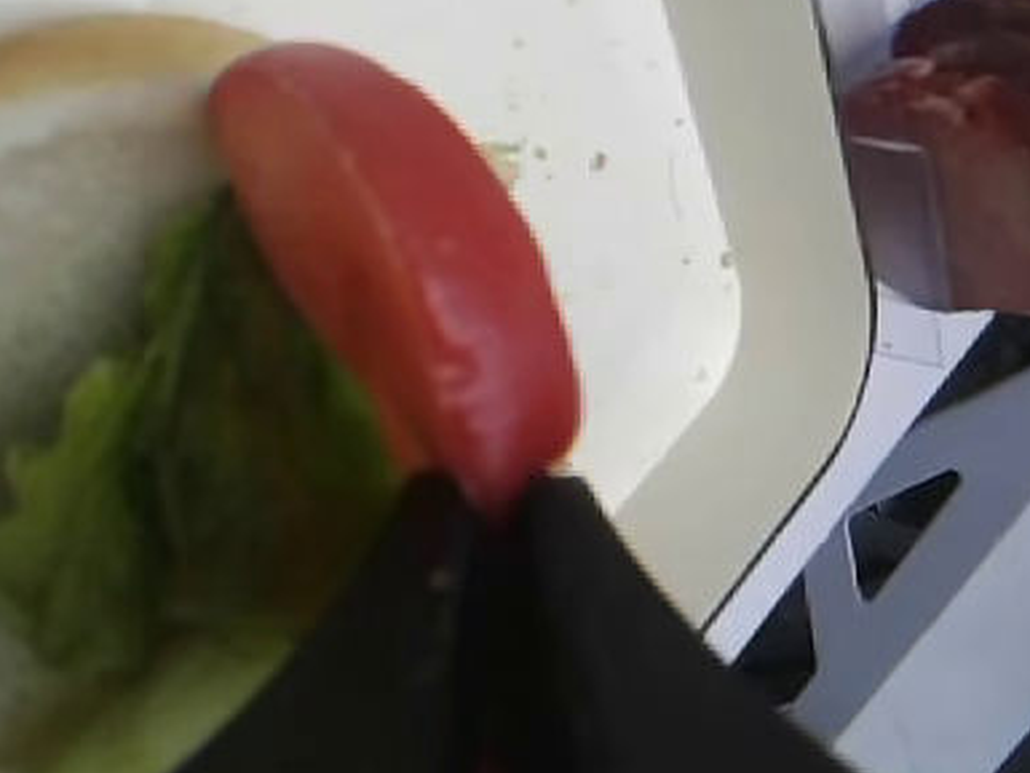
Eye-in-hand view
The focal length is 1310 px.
the red tomato slice longest dimension - 1.9 in
the red tomato slice compared to the green lettuce, nearer - the red tomato slice
width across the red tomato slice - 0.9 in
